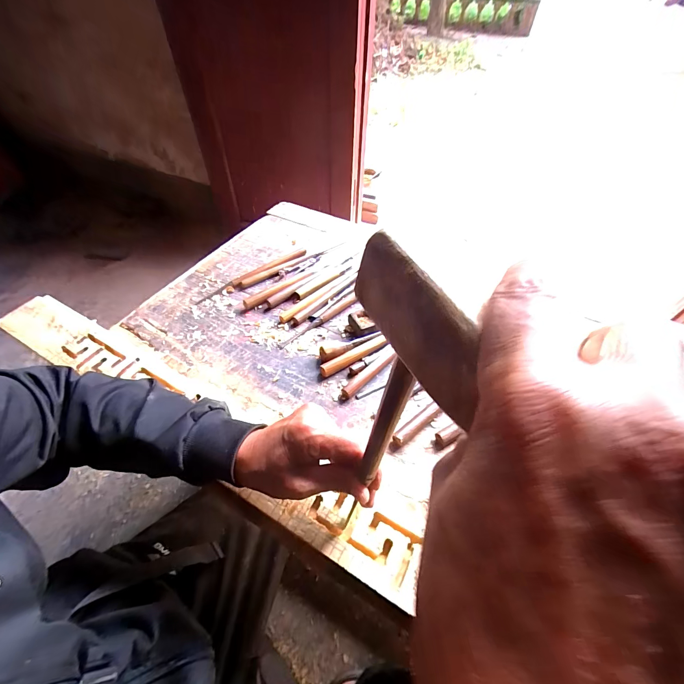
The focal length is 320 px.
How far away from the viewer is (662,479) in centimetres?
6.3

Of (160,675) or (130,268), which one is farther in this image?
(130,268)

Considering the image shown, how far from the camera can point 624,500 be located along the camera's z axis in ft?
0.213

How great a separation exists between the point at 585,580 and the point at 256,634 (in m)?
0.489

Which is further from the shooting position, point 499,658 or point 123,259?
point 123,259

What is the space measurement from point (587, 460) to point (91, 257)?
2004 millimetres

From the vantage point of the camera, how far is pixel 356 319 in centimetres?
54.5

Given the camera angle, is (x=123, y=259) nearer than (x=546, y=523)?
No

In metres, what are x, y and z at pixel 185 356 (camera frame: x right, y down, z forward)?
(-0.251, 0.023, 0.515)

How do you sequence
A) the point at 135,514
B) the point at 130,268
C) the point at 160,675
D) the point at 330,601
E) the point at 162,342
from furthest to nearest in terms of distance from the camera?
the point at 130,268 → the point at 135,514 → the point at 330,601 → the point at 162,342 → the point at 160,675

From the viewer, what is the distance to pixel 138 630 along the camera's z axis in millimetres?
320

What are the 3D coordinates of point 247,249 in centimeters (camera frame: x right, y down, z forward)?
(-20.7, -20.3, 70.8)

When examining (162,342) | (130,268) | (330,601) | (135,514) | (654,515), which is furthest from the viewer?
(130,268)

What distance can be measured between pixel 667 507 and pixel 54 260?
2178 millimetres

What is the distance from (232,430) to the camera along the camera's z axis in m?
0.322

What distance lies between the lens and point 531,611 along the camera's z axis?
0.068 m

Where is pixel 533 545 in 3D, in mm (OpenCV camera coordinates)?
(41, 44, 70)

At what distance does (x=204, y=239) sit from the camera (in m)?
1.609

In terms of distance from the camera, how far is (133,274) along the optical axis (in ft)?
5.018

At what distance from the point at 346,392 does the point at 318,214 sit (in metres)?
0.523

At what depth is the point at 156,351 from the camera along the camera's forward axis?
520 millimetres

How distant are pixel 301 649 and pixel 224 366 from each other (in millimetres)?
603

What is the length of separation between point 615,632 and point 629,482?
0.028 meters
